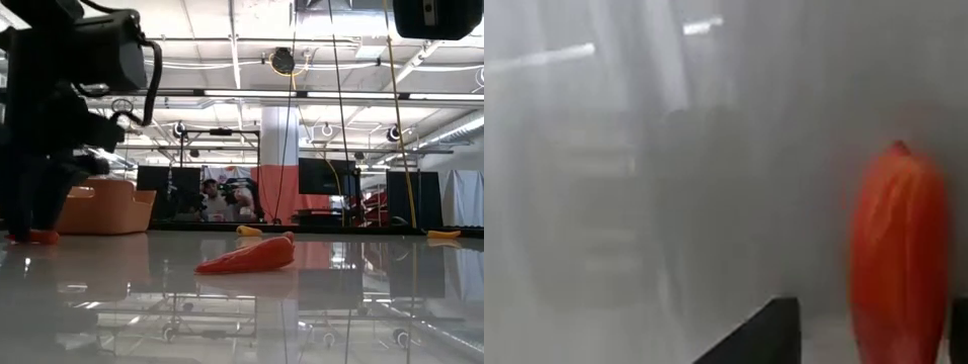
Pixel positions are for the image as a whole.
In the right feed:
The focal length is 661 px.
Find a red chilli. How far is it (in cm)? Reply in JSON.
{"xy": [899, 267], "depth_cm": 9.6}
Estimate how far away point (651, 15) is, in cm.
9.6
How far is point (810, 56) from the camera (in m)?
0.098
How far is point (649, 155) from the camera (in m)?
0.102
